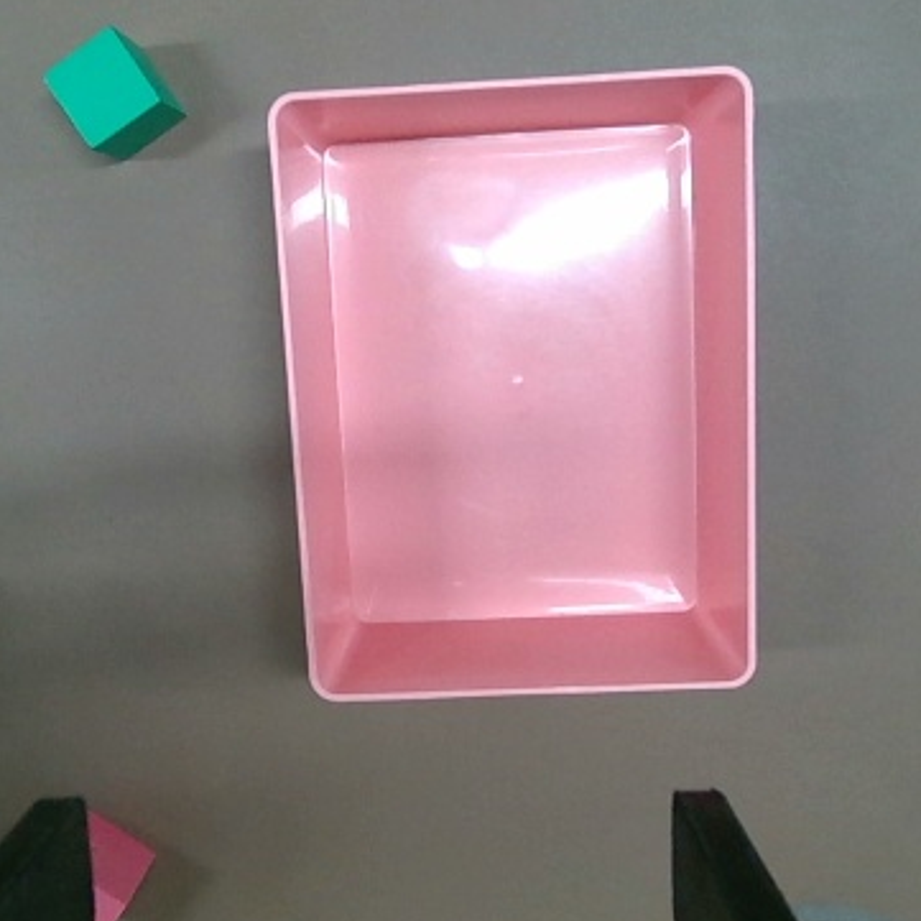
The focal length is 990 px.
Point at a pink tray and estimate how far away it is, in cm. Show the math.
Position in the image: (519, 662)
Opposite edges: (509, 83), (535, 692)
Size in the image = sqrt((535 - 509)^2 + (692 - 83)^2) = 610 px
Actual size ≈ 32.7 cm
Depth = focal length * actual size / size in the image = 990 * 32.7 / 610 = 53.1 cm
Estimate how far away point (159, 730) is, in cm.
65.7
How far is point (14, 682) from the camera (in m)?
0.657
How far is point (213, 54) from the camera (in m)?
0.585
